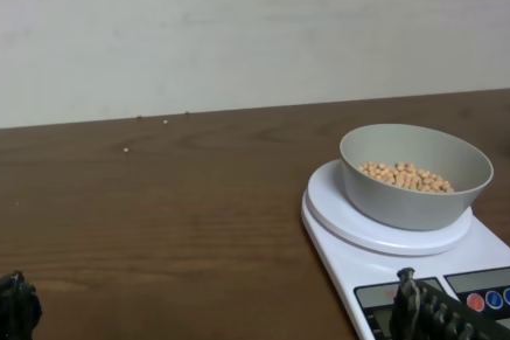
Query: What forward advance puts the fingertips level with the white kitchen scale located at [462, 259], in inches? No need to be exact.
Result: 7 in
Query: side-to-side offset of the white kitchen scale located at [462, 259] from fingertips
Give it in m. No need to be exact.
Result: 0.20 m to the right
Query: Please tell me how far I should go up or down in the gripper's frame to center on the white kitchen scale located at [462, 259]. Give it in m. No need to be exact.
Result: 0.13 m down
